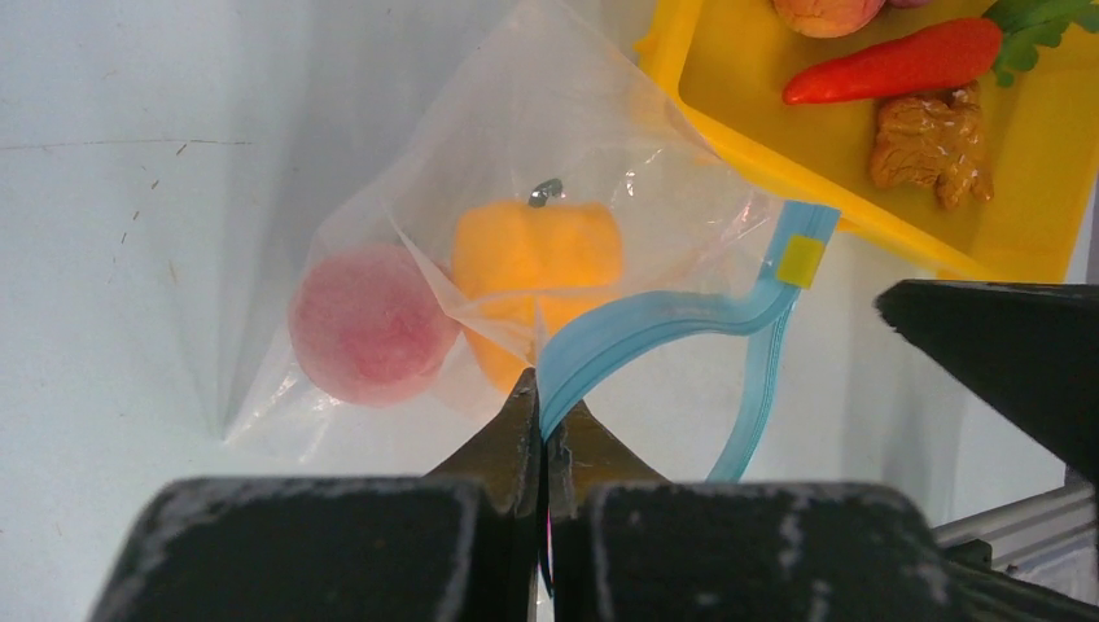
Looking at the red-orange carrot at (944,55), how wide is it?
roughly 3.6 cm
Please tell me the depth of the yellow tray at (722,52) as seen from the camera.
roughly 34.5 cm
